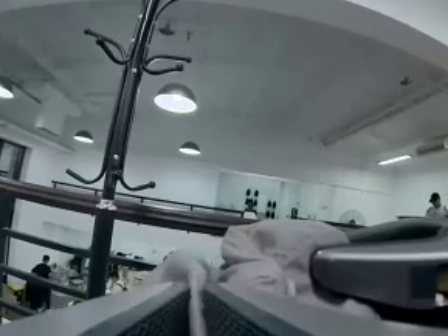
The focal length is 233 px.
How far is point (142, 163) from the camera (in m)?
6.107
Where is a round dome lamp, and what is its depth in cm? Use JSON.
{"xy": [176, 97], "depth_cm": 259.6}
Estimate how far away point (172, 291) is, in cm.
9.8
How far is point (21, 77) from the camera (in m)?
3.881
